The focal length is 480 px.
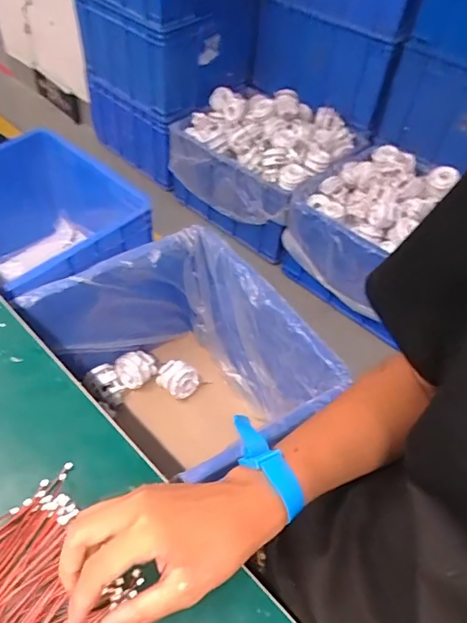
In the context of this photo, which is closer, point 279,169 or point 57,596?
point 57,596

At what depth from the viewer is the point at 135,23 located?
5.178ft

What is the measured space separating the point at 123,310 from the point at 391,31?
1.110 m

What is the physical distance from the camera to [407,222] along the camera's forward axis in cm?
130.2

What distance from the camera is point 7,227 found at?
115.9cm

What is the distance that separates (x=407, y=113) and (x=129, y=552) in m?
1.622

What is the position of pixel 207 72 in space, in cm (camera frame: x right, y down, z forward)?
(-9.9, -78.0, 164.6)

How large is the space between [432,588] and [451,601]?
0.046ft

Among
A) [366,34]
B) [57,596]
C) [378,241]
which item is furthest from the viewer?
[366,34]

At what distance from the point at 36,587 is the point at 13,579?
0.017 metres

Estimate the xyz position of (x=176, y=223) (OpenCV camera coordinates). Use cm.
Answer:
(-26.4, -38.0, 213.1)

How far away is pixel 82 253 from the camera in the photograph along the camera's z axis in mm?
859

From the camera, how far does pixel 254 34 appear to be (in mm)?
1624

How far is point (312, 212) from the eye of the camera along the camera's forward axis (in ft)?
4.705

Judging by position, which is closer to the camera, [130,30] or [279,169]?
[279,169]

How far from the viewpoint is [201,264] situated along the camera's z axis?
0.892 meters

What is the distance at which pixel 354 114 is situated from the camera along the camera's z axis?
167.1 cm

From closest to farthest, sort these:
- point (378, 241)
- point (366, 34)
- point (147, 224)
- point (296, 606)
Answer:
point (296, 606) → point (147, 224) → point (378, 241) → point (366, 34)

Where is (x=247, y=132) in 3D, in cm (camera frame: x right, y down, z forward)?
(3.2, -55.2, 156.4)

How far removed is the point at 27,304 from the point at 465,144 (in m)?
1.415

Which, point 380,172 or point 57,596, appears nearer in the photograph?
point 57,596

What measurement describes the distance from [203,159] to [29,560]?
1470 millimetres

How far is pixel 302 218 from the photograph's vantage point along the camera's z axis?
146.0 cm
